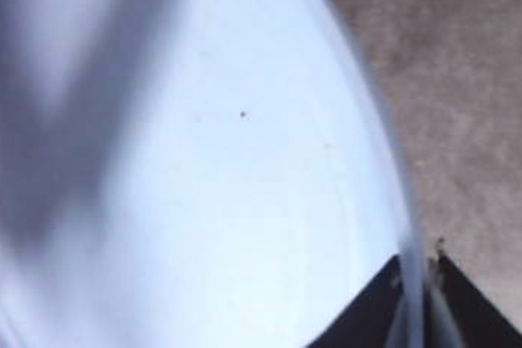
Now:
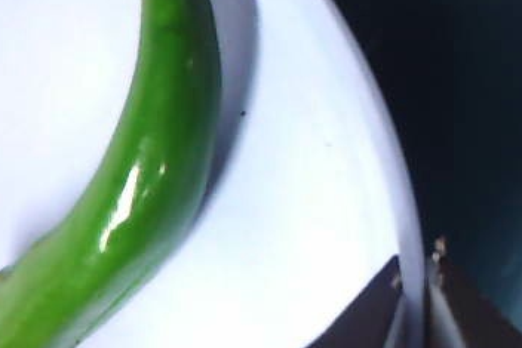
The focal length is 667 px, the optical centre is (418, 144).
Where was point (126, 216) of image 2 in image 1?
out of view
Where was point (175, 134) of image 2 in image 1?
out of view
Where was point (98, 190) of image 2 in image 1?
out of view
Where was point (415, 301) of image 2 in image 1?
on the gripper
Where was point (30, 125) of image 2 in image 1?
out of view
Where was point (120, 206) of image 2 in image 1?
out of view
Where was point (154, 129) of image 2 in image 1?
out of view
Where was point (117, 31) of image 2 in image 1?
out of view
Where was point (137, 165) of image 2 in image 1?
out of view
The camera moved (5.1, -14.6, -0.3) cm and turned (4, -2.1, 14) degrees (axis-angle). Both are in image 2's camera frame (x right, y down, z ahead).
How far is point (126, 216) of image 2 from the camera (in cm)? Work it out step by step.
Match in image 1: out of view, so can't triangulate
Estimated depth ≈ 15.4 cm
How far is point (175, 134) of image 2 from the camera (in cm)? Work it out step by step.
Match in image 1: out of view, so can't triangulate
Estimated depth ≈ 14.9 cm
